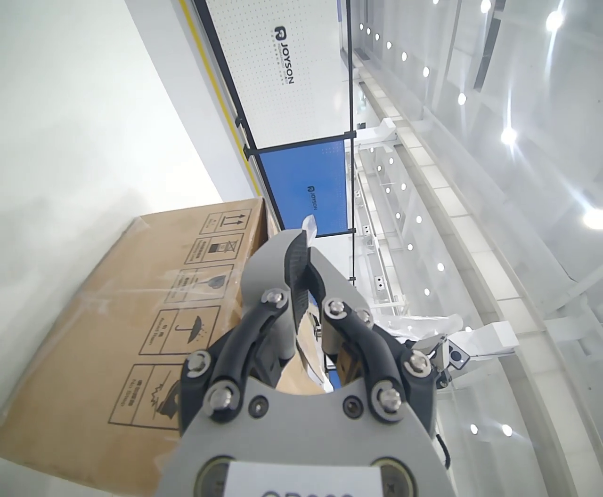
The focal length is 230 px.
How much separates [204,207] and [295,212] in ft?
9.24

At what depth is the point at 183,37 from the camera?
1.39 m

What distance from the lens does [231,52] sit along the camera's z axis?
5.680 feet

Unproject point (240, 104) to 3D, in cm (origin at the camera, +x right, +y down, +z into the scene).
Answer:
(-61.7, -132.8, 202.5)

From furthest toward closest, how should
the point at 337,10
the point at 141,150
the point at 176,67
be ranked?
the point at 337,10
the point at 176,67
the point at 141,150

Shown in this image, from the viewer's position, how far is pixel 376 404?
0.06m

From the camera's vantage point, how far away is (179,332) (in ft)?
0.47

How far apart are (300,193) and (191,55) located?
1.65 metres

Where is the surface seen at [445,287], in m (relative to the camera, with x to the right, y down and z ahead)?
(4.290, 1.218, 6.887)

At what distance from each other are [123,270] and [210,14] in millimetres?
2279

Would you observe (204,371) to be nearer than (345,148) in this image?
Yes

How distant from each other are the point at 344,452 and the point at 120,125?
14.14 inches

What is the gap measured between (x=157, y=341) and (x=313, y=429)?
128 mm

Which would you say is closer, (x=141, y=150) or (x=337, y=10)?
(x=141, y=150)

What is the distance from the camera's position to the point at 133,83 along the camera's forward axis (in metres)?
0.27

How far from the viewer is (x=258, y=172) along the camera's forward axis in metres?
2.67

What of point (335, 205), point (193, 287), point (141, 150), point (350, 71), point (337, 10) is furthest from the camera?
point (335, 205)

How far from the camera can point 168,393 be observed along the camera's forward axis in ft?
0.39

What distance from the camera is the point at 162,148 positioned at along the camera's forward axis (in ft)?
1.04

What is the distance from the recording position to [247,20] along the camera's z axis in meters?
1.58

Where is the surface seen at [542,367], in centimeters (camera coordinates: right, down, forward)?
(492.2, 249.3, 423.8)

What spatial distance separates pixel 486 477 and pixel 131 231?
8.69m

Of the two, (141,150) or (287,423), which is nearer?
(287,423)
